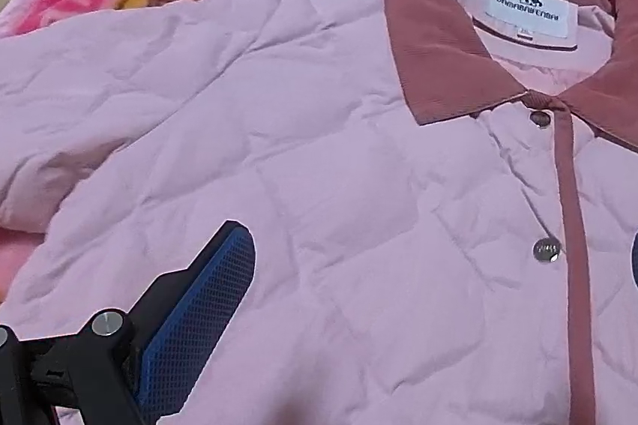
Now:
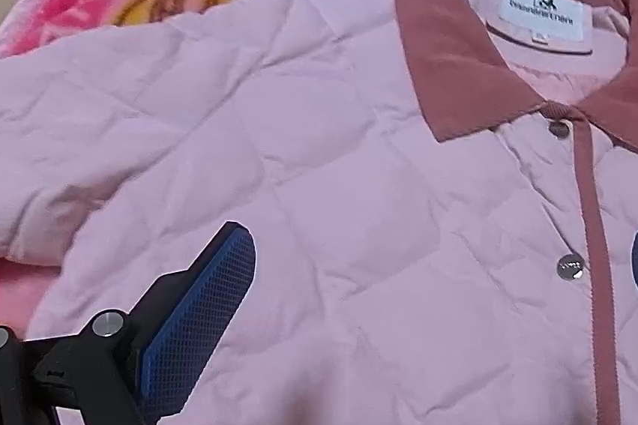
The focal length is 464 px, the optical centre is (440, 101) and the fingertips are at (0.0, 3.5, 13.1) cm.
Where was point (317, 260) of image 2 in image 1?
[294, 231]
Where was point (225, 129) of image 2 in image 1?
[213, 105]
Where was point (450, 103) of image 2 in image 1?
[433, 89]
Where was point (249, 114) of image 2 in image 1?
[237, 92]
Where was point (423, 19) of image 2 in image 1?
[410, 10]
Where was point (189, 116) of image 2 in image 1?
[180, 92]
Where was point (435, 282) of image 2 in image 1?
[411, 257]
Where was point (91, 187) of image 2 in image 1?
[80, 155]
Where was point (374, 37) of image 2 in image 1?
[362, 26]
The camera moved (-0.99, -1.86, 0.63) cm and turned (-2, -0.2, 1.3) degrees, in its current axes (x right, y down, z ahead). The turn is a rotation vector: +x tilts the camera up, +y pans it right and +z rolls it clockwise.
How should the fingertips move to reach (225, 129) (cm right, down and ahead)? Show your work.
Same point in image 1: (213, 105)
Lens distortion: noticeable, but triangulation still works here
With the camera's turn undone = (213, 105) rotated by (2, 0.2, -1.3) degrees = (215, 94)
Disparity in y = 94 - 129 = -35 px
Pixels from centre = 94 - 101 = -7 px
Depth = (focal length * move down - pixels from centre * move ahead) / disparity = (464 * (-1.86) - (-7) * 0.63) / (-35) = (-863.04 - (-4.41)) / (-35) = -858.63 / (-35) = 24.5 cm
Right of the camera ≈ -12.3 cm
Down from the camera ≈ 1.6 cm
From the fingertips = (right, down, depth) - fingertips = (-12.3, 1.6, 24.5) - (0.0, 3.5, 13.1) = (-12.3, -1.9, 11.4) cm
Between the fingers? no
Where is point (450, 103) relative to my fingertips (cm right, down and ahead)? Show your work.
Same point in image 1: (433, 89)
Lens distortion: small
With the camera's turn undone = (433, 89) rotated by (2, 0.2, -1.3) degrees = (434, 73)
Disparity in y = 73 - 103 = -30 px
Pixels from centre = 73 - 101 = -28 px
Depth = (focal length * move down - pixels from centre * move ahead) / disparity = (464 * (-1.86) - (-28) * 0.63) / (-30) = (-863.04 - (-17.64)) / (-30) = -845.4 / (-30) = 28.2 cm
Right of the camera = (x - centre x) * depth / focal length = (450 - 440) * 28.2 / 464 = 0.6 cm
Down from the camera = (y - centre y) * depth / focal length = (103 - 101) * 28.2 / 464 = 0.1 cm
From the fingertips = (right, down, depth) - fingertips = (0.6, 0.1, 28.2) - (0.0, 3.5, 13.1) = (0.6, -3.4, 15.1) cm
Between the fingers? no
